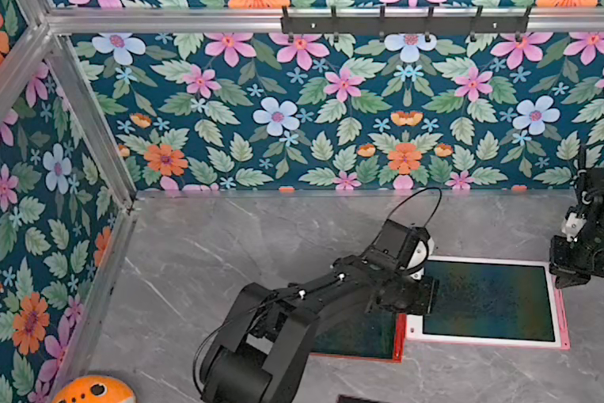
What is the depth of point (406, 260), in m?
0.887
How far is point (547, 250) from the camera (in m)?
1.141
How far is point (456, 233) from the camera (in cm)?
117.0
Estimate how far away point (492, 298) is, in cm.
105.8
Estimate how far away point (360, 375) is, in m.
0.971
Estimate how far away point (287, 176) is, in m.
1.237
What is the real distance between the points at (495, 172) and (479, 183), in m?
0.044
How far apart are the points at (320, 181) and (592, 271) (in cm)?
58.1
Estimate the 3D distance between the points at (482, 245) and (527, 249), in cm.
8.8
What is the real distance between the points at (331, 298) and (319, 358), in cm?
32.3
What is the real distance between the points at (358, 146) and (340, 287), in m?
0.522
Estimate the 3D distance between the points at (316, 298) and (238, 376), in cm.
12.4
